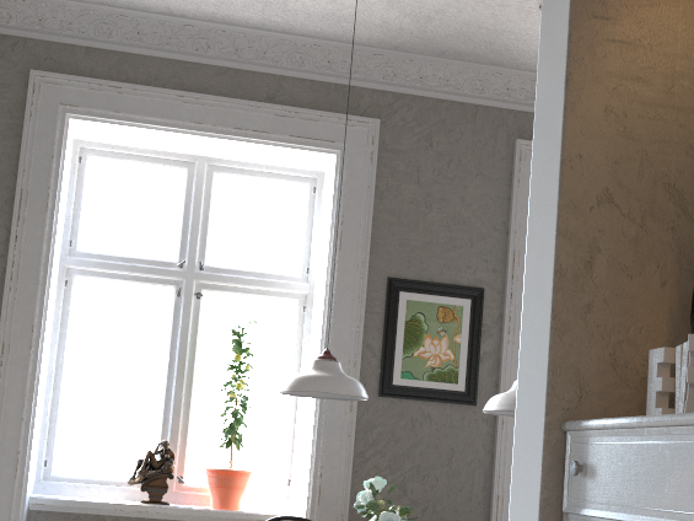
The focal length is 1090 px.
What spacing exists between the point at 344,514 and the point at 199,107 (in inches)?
85.3

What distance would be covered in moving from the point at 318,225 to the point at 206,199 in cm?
62

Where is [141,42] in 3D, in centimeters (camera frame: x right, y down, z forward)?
(-103, -109, 557)

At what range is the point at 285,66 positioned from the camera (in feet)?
18.7

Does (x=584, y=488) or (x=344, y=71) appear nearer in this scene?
(x=584, y=488)

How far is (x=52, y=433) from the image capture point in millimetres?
5548

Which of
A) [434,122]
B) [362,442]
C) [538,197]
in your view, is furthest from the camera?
[434,122]

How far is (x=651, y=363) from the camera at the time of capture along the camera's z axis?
2.03 metres

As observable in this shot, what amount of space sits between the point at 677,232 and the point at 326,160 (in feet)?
12.0

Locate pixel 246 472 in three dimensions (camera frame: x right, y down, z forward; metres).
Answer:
(-0.51, 1.08, 5.47)

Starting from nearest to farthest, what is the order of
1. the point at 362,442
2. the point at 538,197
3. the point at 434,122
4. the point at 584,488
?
the point at 584,488
the point at 538,197
the point at 362,442
the point at 434,122

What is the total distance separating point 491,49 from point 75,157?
7.32 feet

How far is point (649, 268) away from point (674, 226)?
4.2 inches

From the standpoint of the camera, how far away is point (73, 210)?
5.76m

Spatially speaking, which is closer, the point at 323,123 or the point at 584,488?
the point at 584,488

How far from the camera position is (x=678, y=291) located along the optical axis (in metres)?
2.22

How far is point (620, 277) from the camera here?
220 cm

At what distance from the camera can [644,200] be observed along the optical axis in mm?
2242

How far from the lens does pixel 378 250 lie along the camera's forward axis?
5.64m

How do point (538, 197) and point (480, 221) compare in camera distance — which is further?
point (480, 221)

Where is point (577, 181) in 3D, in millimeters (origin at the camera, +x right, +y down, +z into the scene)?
(468, -159, 2221)

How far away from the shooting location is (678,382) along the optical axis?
6.30 ft

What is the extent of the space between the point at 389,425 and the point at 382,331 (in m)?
0.48
